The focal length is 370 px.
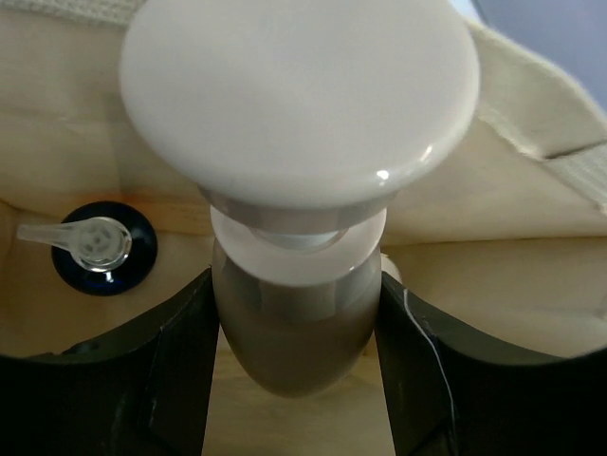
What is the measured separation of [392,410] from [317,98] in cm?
9.9

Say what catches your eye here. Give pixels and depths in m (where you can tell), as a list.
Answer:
- beige bottle (294, 323): 0.102 m
- clear cap (92, 245)
- bag (512, 275)

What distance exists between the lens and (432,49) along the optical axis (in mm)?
64

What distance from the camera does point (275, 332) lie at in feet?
0.350

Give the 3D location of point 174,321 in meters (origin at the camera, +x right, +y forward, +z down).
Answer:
(-0.032, 0.091, 0.022)

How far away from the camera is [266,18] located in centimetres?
6.5

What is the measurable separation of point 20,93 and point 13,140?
43mm

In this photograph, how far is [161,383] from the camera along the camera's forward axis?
3.18 inches

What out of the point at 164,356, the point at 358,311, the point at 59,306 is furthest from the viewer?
the point at 59,306

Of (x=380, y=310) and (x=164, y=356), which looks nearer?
(x=164, y=356)

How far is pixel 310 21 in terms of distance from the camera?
2.58 inches

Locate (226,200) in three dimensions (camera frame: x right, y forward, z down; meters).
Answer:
(-0.013, 0.061, -0.005)

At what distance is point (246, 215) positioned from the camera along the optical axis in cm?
6.5

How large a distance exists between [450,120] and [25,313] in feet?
1.112

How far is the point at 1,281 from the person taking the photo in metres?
0.279

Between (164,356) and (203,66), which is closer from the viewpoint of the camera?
(203,66)

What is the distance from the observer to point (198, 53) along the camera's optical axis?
2.46 inches

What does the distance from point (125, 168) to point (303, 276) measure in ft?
0.406
